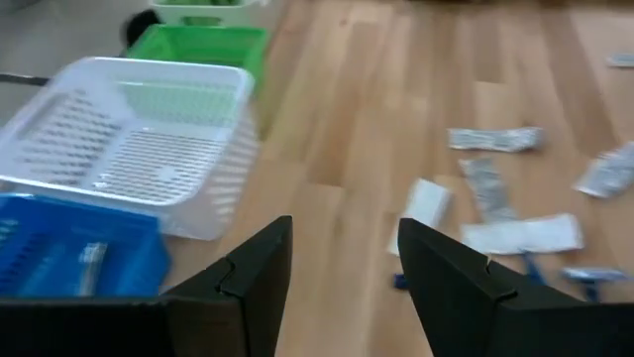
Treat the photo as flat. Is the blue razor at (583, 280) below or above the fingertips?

below

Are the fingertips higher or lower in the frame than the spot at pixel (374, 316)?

higher

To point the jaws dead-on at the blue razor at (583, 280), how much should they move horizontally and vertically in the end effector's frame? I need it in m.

0.190 right / 0.097 down

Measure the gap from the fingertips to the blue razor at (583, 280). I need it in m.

0.238

